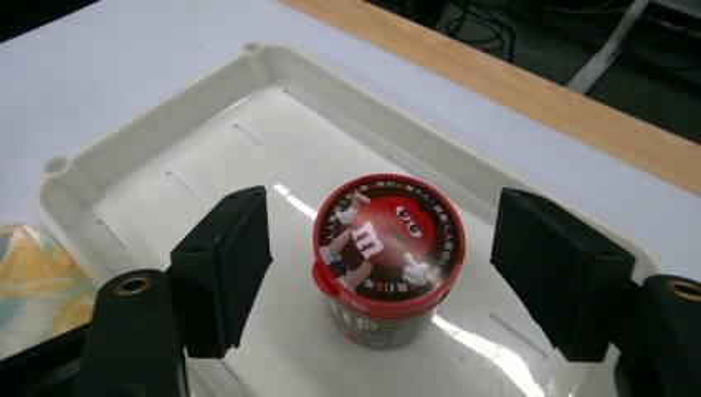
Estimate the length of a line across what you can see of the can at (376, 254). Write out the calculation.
Physical size ≈ 6.1 cm
Endpoints: (314, 224), (449, 291)
Apparent size = √((449 − 314)² + (291 − 224)²) = 151 px
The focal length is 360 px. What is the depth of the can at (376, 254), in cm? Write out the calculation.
Distance from the camera = focal length × physical size / apparent size = 360 × 6.1 / 151 = 14.5 cm
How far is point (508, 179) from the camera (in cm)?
21.8
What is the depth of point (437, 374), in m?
0.188
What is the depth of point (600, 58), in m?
1.319
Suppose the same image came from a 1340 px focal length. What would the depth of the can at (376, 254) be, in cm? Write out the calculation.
Distance from the camera = focal length × physical size / apparent size = 1340 × 6.1 / 151 = 54.1 cm
